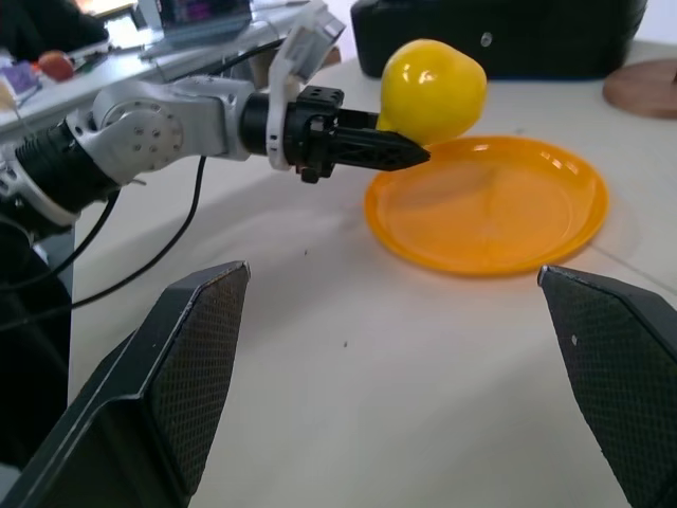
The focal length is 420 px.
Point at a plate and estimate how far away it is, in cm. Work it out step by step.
Position in the image: (498, 213)
Edge pixels: (364, 206), (608, 206)
Size in pixels = 608 − 364 = 244 px
True size ≈ 18.8 cm
Distance from the camera = focal length × true size ÷ size in pixels = 420 × 18.8 ÷ 244 = 32.4 cm
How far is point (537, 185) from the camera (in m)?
0.360
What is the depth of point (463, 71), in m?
0.299
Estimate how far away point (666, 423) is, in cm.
6.2
